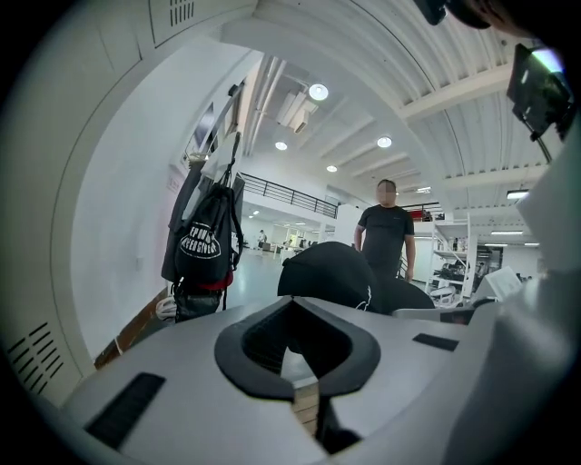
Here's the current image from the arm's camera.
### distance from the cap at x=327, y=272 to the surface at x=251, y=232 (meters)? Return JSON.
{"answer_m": 6.905}

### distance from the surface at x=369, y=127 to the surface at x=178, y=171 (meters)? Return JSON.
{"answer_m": 6.368}

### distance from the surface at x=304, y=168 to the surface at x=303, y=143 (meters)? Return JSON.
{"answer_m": 1.243}

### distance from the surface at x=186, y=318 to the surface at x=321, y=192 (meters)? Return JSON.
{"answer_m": 7.501}

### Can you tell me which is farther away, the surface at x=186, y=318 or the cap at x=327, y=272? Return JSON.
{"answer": "surface at x=186, y=318"}

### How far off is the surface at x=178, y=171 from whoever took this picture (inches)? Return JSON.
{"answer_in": 38.5}

